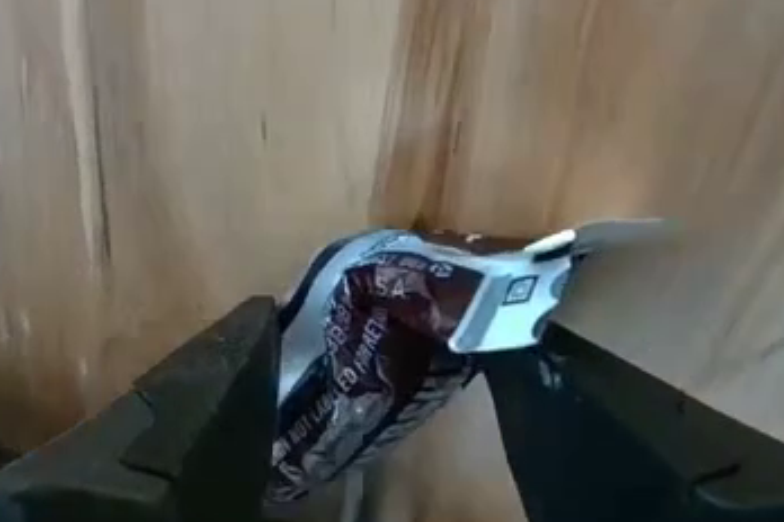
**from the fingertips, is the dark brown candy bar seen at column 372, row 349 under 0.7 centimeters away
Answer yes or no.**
no

